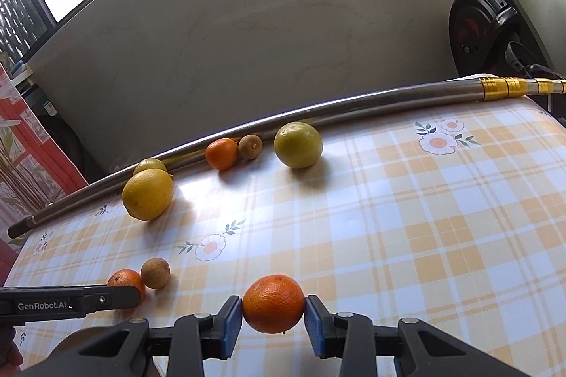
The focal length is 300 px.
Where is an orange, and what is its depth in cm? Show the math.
Pixel: (274, 301)
Opposite edges: (271, 275), (275, 333)
Span in the image = √((275 − 271)² + (333 − 275)²) = 58 px
Physical span ≈ 2.8 cm
Depth = focal length × physical span / span in the image = 300 × 2.8 / 58 = 14.5 cm
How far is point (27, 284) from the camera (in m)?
0.361
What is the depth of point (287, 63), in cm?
115.5
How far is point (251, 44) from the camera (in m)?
1.091
